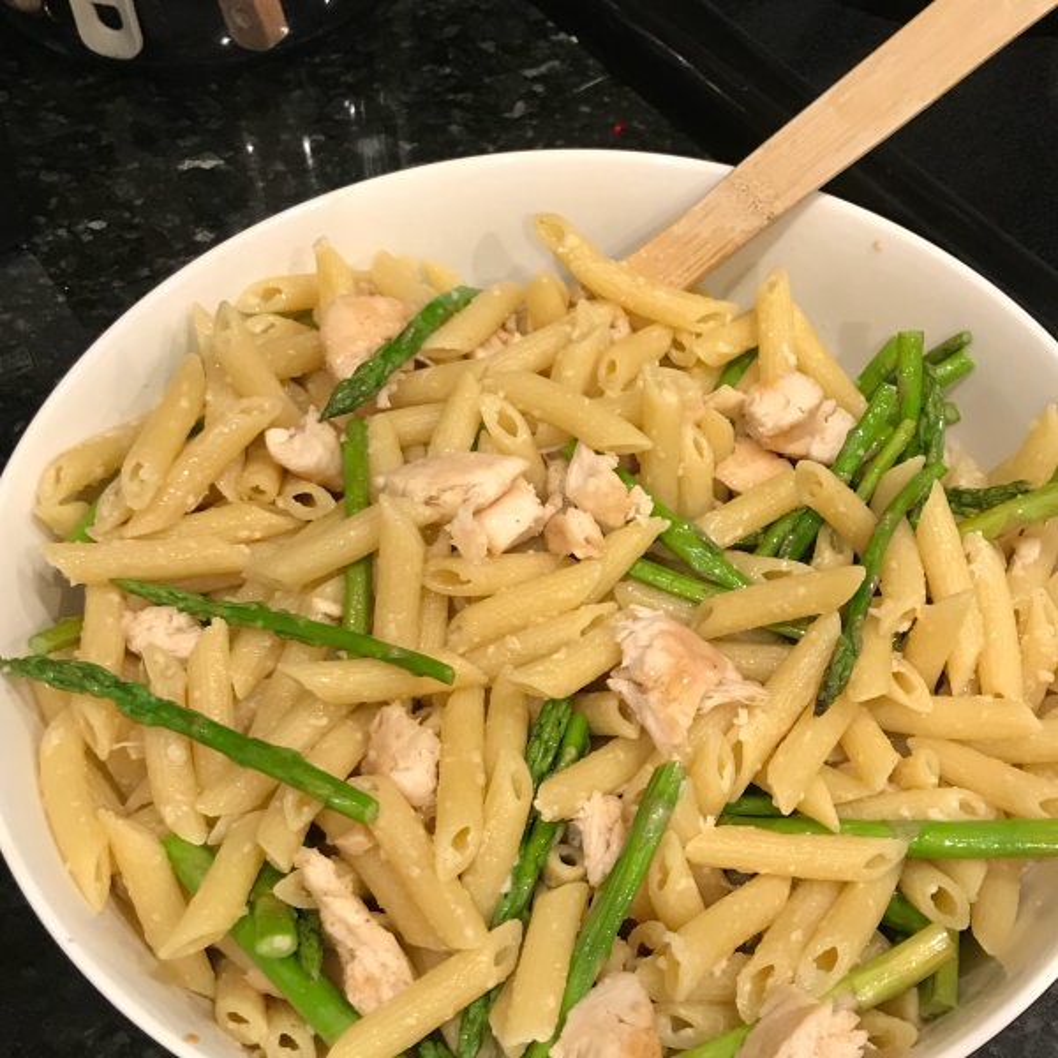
If I'm looking through this camera, how far away is the surface at (166, 806), in cm? Answer in JSON. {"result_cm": 40.1}
Find the real distance, not the image one, between the asparagus spear at (290, 628) and the chicken chunk at (355, 937). Use cm. Answer in JSON. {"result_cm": 7.7}
The asparagus spear at (290, 628) closer than 50 cm to the lens? Answer in JSON. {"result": true}
which is nearer, the surface at (586, 822) or the surface at (834, 214)
Answer in JSON. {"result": "surface at (586, 822)"}
Please tell me the depth of the chicken chunk at (355, 937) as seen from the camera. Use cm. Answer in JSON. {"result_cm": 38.5}
Give the depth of the surface at (822, 501) relative to the camera. Use cm. Answer in JSON. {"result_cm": 43.6}
